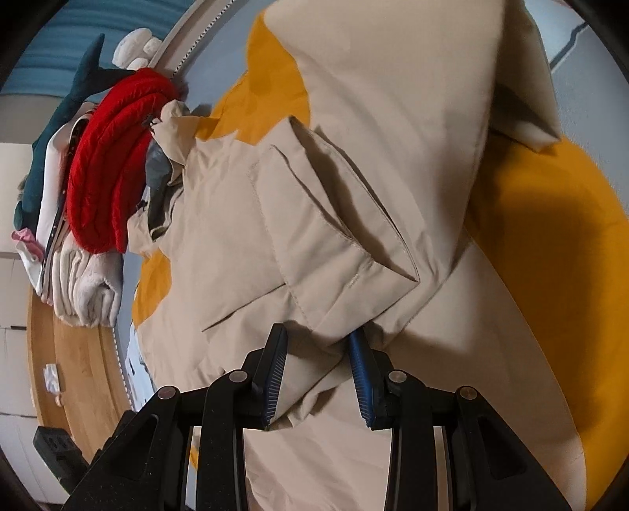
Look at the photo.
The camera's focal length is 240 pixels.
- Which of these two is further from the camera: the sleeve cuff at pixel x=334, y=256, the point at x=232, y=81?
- the point at x=232, y=81
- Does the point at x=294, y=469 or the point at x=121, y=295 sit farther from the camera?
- the point at x=121, y=295
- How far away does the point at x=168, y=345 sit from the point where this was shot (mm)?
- about 296 millimeters
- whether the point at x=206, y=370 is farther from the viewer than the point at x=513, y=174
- yes
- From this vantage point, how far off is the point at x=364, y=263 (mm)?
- about 105 millimeters
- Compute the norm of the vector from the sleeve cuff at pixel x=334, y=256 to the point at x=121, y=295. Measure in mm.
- about 991 millimeters
